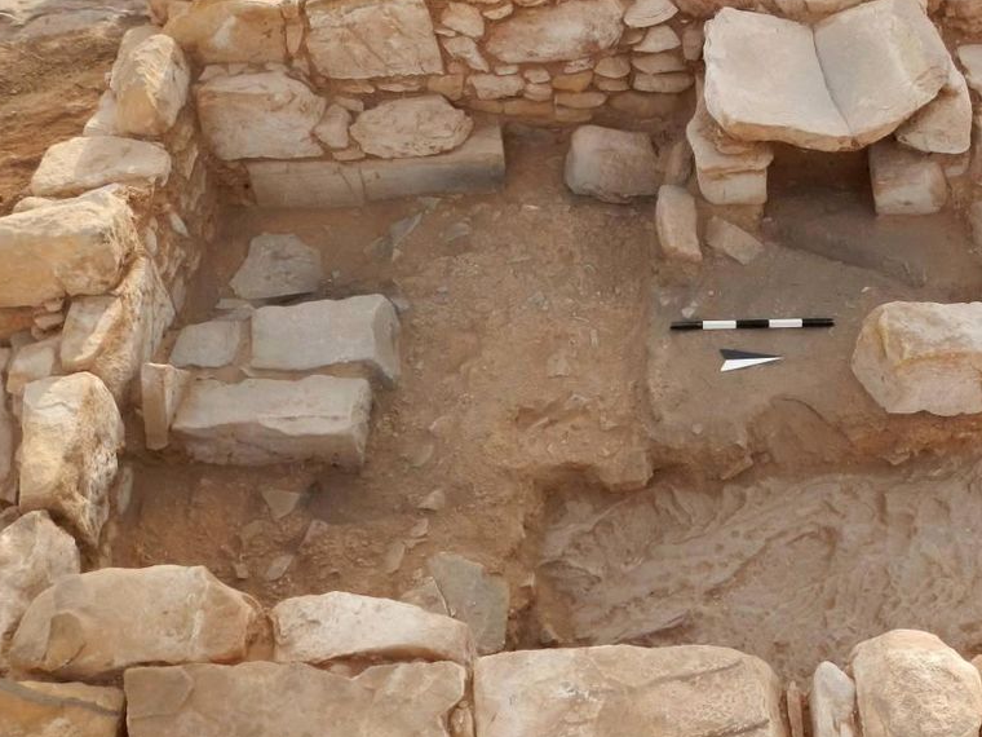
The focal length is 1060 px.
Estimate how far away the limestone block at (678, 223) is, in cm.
438.7
